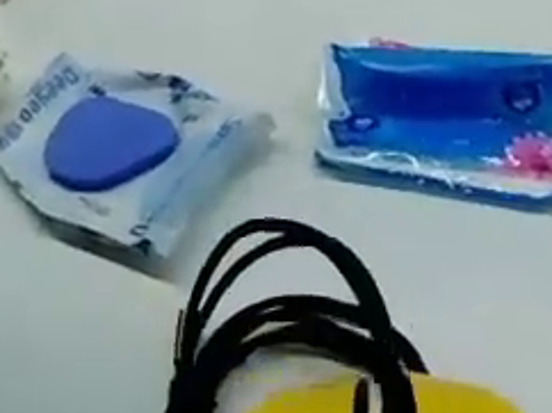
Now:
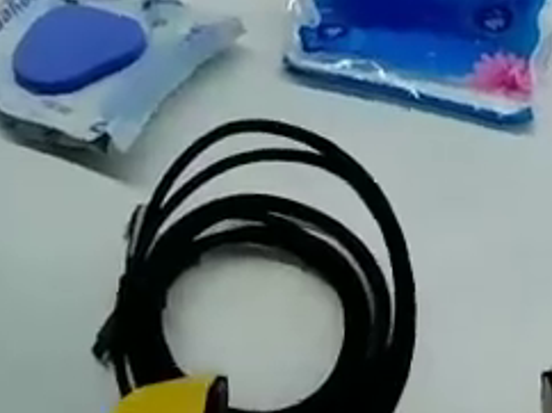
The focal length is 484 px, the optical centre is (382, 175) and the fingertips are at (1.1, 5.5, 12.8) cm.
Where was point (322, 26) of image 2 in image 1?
[352, 118]
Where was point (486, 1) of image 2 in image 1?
[513, 81]
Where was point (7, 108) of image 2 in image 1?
[45, 207]
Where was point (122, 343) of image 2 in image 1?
out of view
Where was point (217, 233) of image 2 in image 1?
[262, 336]
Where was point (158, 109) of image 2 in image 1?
[196, 211]
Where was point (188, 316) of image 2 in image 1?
[238, 412]
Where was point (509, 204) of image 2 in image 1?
[548, 291]
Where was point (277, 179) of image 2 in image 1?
[316, 278]
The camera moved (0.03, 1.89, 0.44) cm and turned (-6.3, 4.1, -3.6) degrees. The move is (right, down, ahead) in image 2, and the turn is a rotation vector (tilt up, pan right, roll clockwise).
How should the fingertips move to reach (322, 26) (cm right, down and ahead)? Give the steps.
Same point in image 1: (352, 118)
Lens distortion: too large to triangulate
Depth by eye ~ 25.1 cm
Right of the camera ~ -3.2 cm
Down from the camera ~ -8.1 cm
From the fingertips = (right, down, depth) - fingertips = (-3.2, -8.1, 25.1) - (1.1, 5.5, 12.8) = (-4.3, -13.6, 12.3) cm
Between the fingers? no
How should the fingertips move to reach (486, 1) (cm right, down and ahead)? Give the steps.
Same point in image 1: (513, 81)
Lens distortion: too large to triangulate
Depth by eye ~ 23.6 cm
Right of the camera ~ 5.5 cm
Down from the camera ~ -9.1 cm
From the fingertips = (right, down, depth) - fingertips = (5.5, -9.1, 23.6) - (1.1, 5.5, 12.8) = (4.4, -14.6, 10.8) cm
Between the fingers? no
